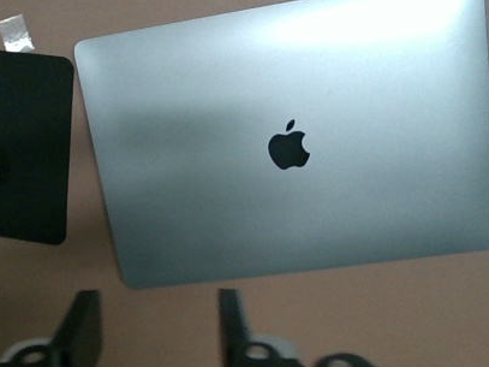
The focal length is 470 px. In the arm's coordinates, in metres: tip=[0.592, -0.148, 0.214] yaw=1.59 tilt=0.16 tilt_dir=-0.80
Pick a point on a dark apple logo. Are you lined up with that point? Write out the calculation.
Dark apple logo: pixel (288, 146)
Going straight down, the gripper lands at: (206, 164)
Error right in the image ≈ 0.064 m
Error up in the image ≈ 0.016 m
Image right, in the arm's axes = (cos(yaw), sin(yaw)) = (cos(1.59), sin(1.59)) = (-0.019, 1.000)
Image up, in the arm's axes = (-sin(yaw), cos(yaw)) = (-1.000, -0.019)
Move = error right × image right + error up × image up = 0.064 × (-0.019, 1.000) + 0.016 × (-1.000, -0.019) = (-0.017, 0.064) m
New position = tip + move = (0.592, -0.148) + (-0.017, 0.064) = (0.575, -0.084) m
Distance to move = √((-0.017)² + 0.064²) = 0.066 m
Lined up (within 0.02 m)? 0.066 ≥ 0.02, so no
